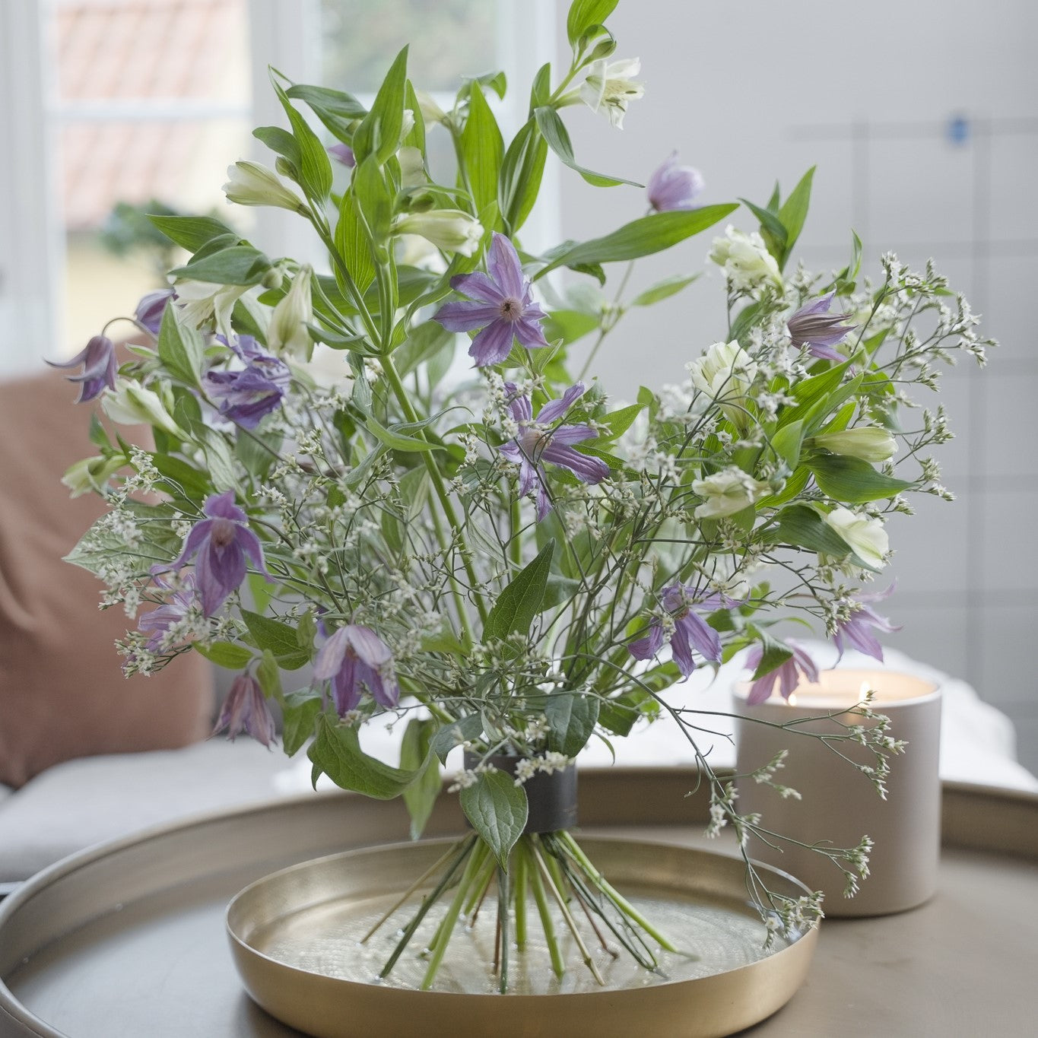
From the camera's point of view, which is nearer: the purple clematis flower at (549, 444) or the candle jar rim at (846, 686)?
Answer:
the purple clematis flower
From the camera's point of view, which is nearer: the brass tray rim at (493, 998) or the lit candle at (847, 788)?
Answer:
the brass tray rim
What is the depth value of the green stem at (452, 915)?
Answer:
76.6 cm
